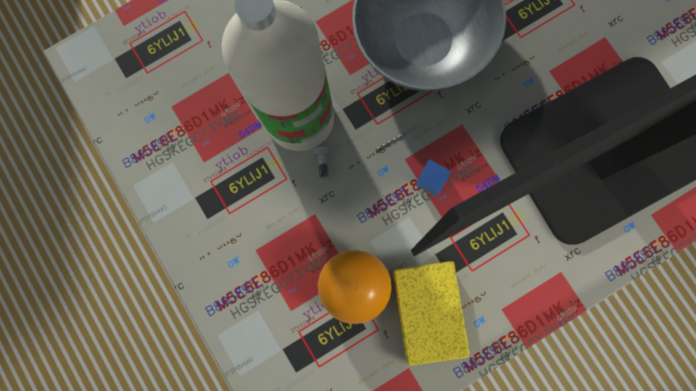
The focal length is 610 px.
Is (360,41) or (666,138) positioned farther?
(360,41)

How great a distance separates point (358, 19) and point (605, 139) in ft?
1.52

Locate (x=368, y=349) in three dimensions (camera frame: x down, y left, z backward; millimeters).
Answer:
(185, -24, -731)

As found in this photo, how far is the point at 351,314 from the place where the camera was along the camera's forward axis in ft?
2.21

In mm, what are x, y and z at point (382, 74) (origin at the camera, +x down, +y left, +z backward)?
(-141, -40, -713)

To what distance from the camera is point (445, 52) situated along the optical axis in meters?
0.78

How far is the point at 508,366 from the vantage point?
1601 millimetres

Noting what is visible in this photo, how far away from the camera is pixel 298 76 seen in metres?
0.54

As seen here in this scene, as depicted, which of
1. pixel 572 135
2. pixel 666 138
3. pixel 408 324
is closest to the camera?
pixel 666 138

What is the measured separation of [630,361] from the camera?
1592 millimetres

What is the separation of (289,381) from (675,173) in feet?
1.73

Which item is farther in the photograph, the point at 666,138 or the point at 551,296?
the point at 551,296

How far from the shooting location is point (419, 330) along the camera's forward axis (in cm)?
70.0

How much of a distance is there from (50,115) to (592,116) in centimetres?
153.2

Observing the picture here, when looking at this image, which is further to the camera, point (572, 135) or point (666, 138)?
point (572, 135)

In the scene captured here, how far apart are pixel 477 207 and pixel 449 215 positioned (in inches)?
0.82

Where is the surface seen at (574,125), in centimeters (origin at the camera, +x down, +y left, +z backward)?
(-8.6, -27.9, -75.4)

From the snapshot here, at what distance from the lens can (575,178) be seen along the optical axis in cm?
74.4

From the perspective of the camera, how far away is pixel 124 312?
1660mm

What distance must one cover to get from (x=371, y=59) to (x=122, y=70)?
326mm

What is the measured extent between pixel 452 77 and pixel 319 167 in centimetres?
19.8

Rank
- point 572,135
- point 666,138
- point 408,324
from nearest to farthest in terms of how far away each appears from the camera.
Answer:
point 666,138, point 408,324, point 572,135

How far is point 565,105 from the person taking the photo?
75.8 centimetres
